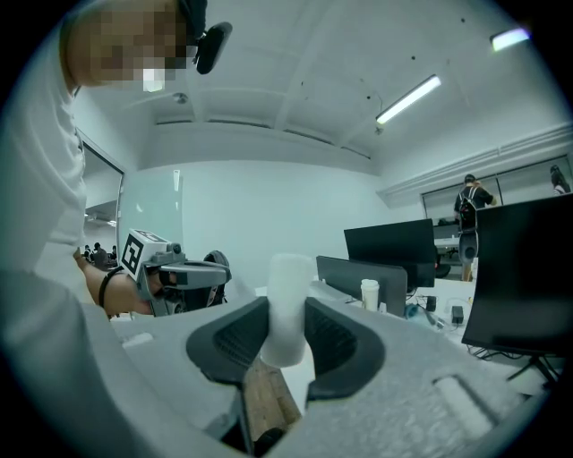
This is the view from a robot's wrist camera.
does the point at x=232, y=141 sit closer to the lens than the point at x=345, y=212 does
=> Yes.
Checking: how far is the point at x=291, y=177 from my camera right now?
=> 7.5 ft.
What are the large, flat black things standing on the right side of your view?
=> They are computer monitors.
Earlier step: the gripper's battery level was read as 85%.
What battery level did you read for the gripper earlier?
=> The gripper's battery level was 85%.
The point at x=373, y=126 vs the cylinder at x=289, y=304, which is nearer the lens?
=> The cylinder at x=289, y=304.
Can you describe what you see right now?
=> I see a white object between my dark gripper jaws above a pale surface in a white-walled room, with black monitors to the right and a person in a white top holding another device on the left.
